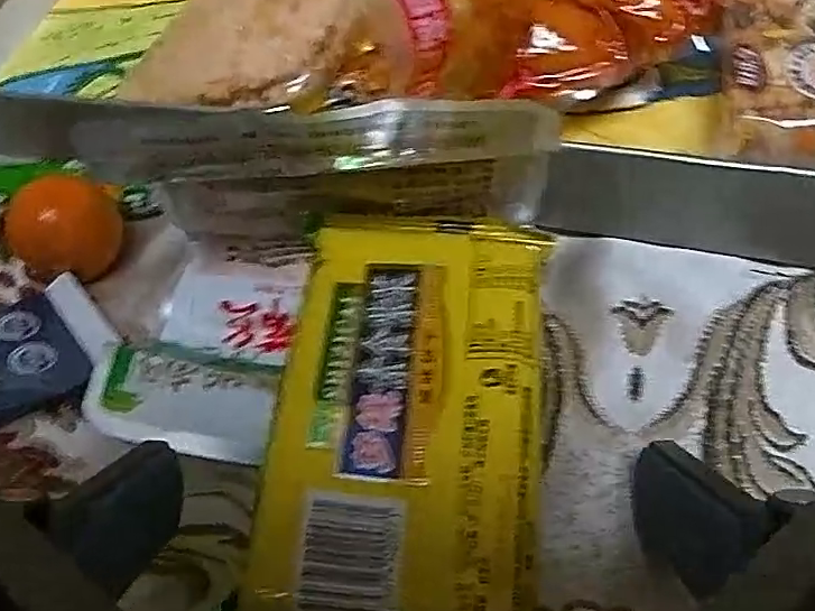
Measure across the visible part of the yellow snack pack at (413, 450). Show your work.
True span: about 4.9 cm
Edges: (269, 448), (540, 453)
Apparent span = sqrt((540 - 269)^2 + (453 - 448)^2) = 271 px
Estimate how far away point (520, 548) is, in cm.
13.4
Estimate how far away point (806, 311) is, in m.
0.175
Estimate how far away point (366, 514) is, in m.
0.137
